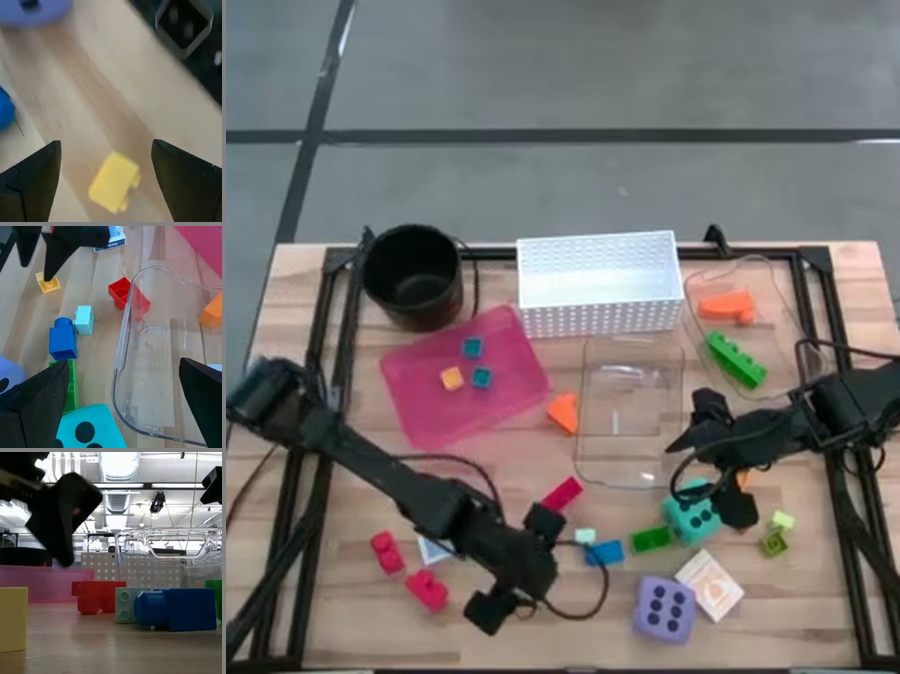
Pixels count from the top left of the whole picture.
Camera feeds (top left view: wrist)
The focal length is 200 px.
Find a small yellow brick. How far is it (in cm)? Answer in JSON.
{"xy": [114, 180], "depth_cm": 12.0}
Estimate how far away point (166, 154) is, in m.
0.09
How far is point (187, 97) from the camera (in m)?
0.17
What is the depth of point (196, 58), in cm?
17.1
